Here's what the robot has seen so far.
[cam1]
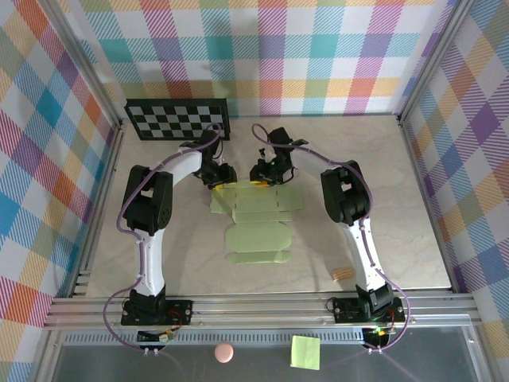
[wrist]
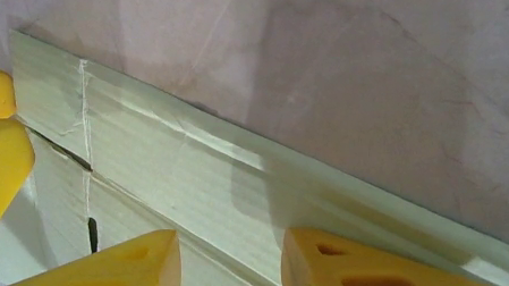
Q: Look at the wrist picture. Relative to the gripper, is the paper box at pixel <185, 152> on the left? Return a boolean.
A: True
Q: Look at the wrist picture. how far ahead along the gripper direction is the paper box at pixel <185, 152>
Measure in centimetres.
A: 2.4
